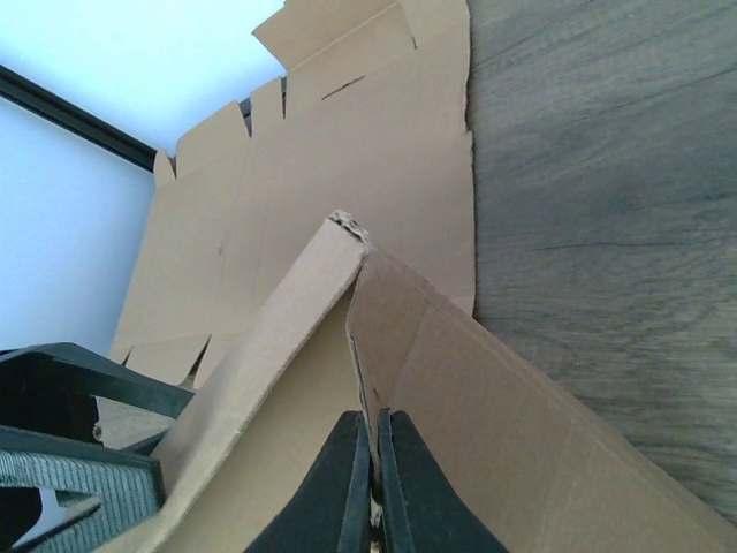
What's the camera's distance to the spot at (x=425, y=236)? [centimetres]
34
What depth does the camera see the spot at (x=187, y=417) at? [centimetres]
15
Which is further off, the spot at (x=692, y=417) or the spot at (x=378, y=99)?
spot at (x=378, y=99)
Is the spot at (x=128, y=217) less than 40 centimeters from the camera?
Nope
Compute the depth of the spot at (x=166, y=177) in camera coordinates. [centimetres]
69
